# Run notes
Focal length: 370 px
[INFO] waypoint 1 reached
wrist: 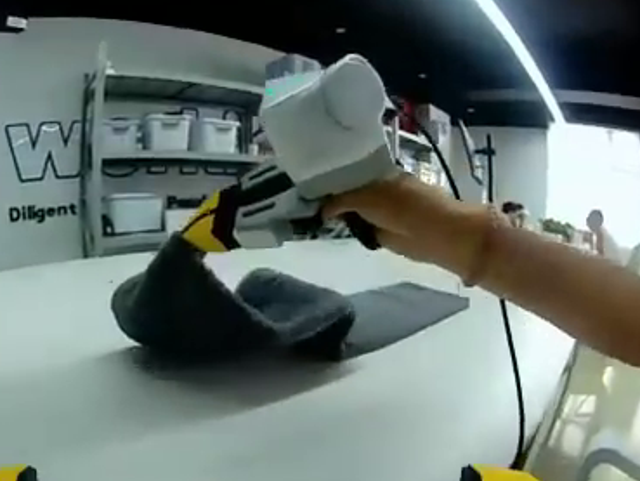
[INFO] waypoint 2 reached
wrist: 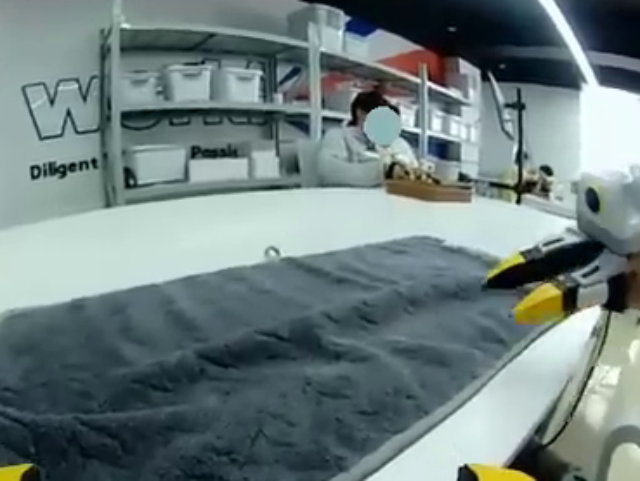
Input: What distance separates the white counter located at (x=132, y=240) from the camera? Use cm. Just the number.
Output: 59.1
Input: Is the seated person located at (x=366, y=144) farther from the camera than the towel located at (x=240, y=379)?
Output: Yes
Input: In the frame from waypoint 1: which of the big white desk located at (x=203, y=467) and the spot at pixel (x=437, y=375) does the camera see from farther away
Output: spot at pixel (x=437, y=375)
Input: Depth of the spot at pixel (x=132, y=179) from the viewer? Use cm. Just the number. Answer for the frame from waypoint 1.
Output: 256.7
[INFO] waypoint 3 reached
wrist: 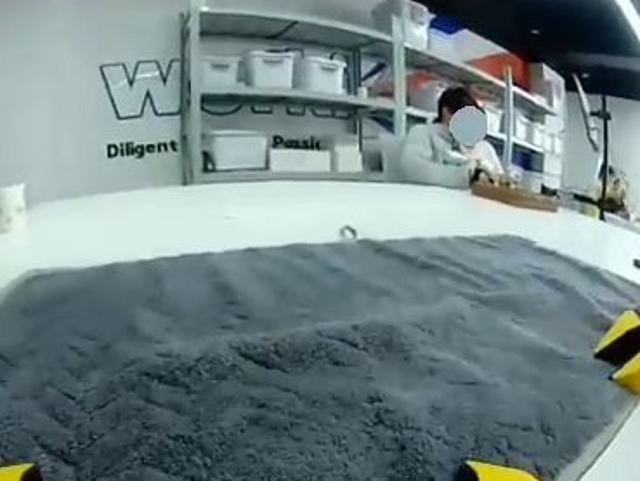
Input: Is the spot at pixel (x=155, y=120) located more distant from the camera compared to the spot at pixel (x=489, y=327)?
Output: Yes
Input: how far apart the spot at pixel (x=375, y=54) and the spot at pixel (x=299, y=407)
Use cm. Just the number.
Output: 347.1
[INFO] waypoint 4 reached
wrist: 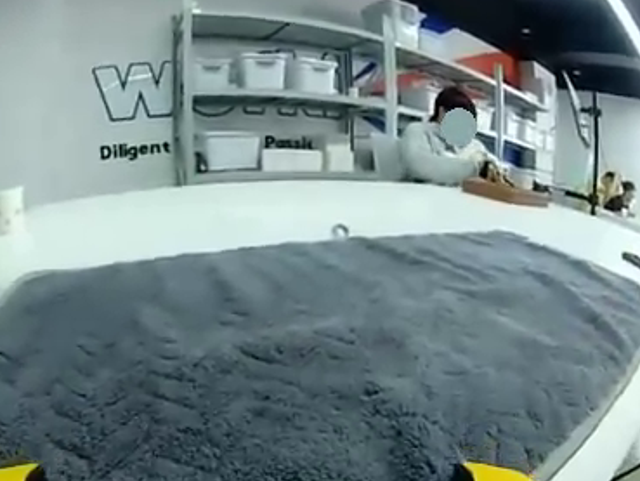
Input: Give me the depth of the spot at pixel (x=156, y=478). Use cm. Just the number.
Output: 9.5
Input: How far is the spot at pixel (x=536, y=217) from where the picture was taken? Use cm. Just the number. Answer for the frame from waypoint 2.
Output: 134.3
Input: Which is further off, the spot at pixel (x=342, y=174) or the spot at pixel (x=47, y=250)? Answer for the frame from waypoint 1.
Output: spot at pixel (x=47, y=250)
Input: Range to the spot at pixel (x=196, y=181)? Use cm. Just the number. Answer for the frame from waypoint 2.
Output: 242.3
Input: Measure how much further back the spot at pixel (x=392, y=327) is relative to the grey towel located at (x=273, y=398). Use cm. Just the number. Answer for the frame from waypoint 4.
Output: 7.2
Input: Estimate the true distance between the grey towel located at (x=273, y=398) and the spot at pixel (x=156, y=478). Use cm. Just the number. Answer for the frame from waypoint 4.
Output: 6.3
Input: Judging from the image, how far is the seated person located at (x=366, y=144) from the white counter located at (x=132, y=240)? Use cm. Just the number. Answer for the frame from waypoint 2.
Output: 158.1
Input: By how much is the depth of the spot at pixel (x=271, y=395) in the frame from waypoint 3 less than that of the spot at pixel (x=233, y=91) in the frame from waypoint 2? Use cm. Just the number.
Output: 216.2
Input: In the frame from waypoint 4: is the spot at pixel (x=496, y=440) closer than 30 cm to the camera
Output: Yes
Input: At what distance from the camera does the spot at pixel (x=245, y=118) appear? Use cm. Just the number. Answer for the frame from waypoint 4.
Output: 275.6
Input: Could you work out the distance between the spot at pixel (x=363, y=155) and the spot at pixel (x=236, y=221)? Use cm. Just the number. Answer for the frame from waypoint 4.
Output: 256.8
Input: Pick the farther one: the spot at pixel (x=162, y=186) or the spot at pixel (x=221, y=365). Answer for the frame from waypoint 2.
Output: spot at pixel (x=162, y=186)
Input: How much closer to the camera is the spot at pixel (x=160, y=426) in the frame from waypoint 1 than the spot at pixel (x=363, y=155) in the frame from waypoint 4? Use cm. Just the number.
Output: 273.8
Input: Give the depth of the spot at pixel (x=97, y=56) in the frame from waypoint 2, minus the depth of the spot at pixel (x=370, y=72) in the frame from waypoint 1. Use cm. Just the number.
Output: 195.3
